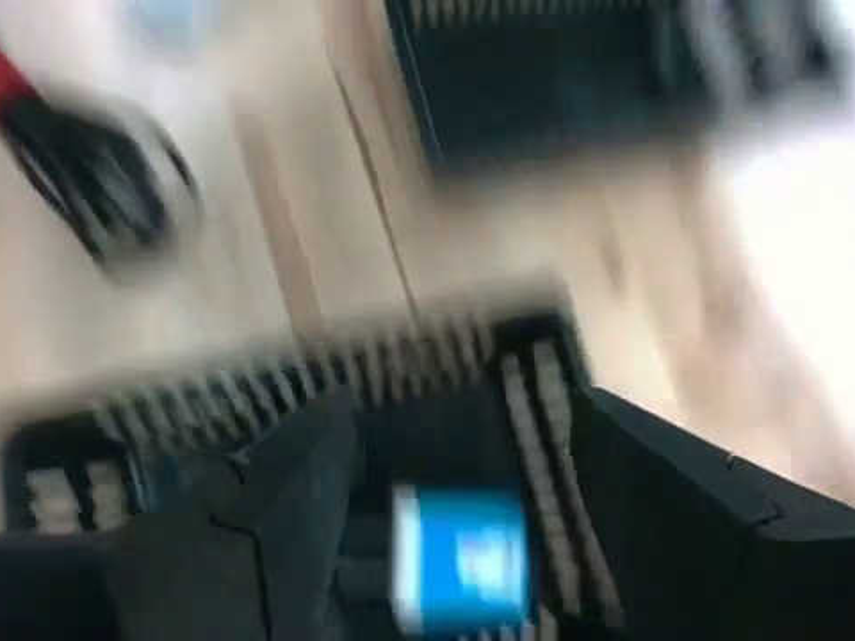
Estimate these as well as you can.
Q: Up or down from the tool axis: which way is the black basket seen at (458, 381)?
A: To aim directly at the black basket seen at (458, 381), the end effector must shift, in its own frame, down.
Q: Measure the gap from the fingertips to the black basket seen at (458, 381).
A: Around 10.5 centimeters to the black basket seen at (458, 381).
